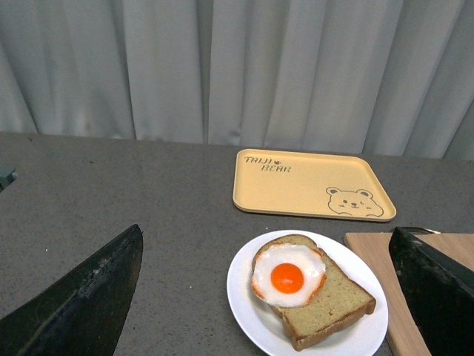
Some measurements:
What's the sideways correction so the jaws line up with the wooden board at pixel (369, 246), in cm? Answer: 20.2 cm to the right
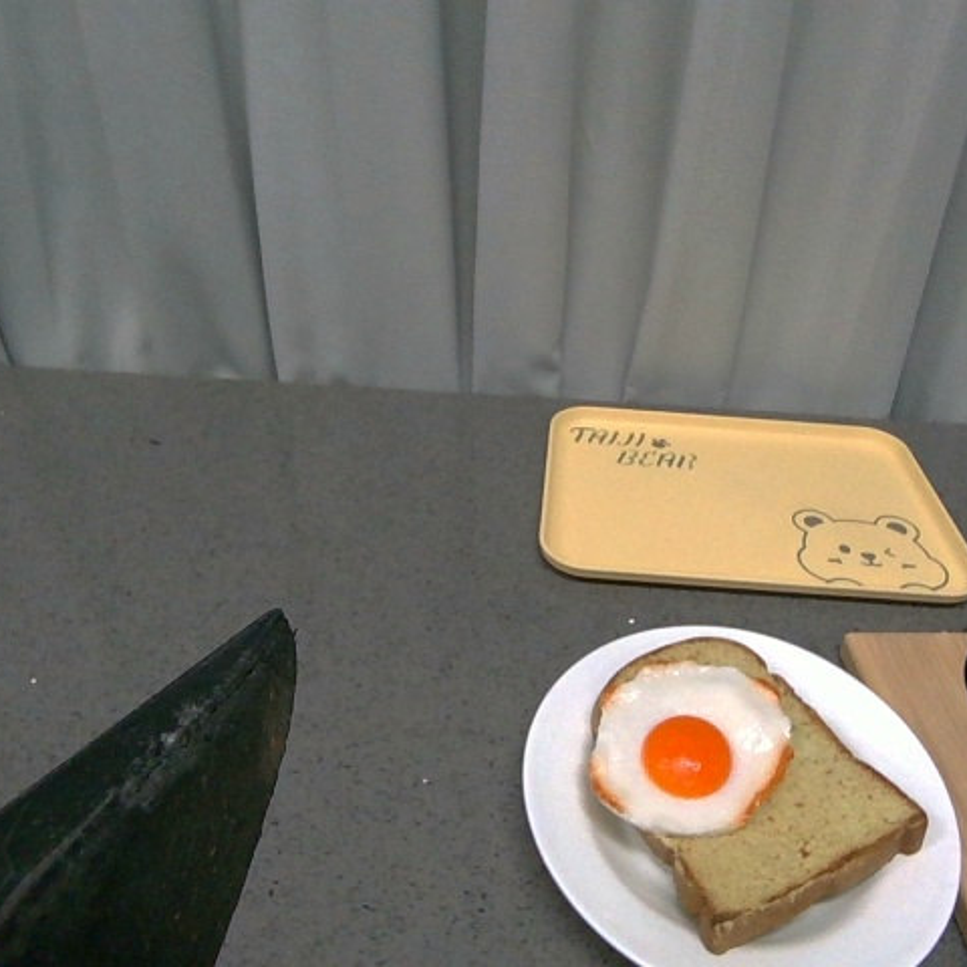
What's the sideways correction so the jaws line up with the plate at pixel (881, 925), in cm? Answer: 12.8 cm to the right
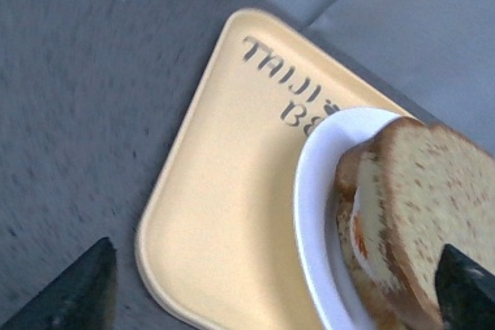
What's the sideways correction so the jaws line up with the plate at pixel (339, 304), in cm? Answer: 4.3 cm to the right
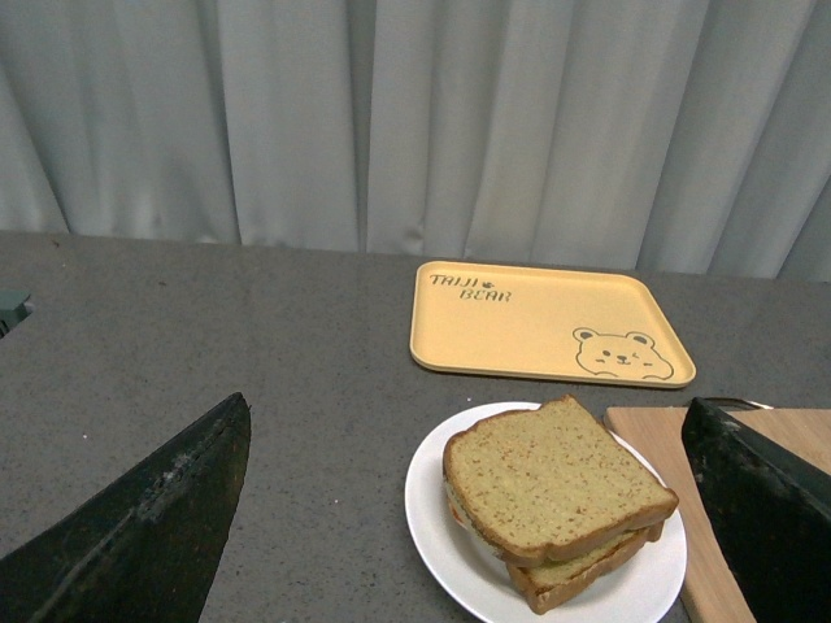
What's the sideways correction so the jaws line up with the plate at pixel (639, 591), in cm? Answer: 13.5 cm to the right
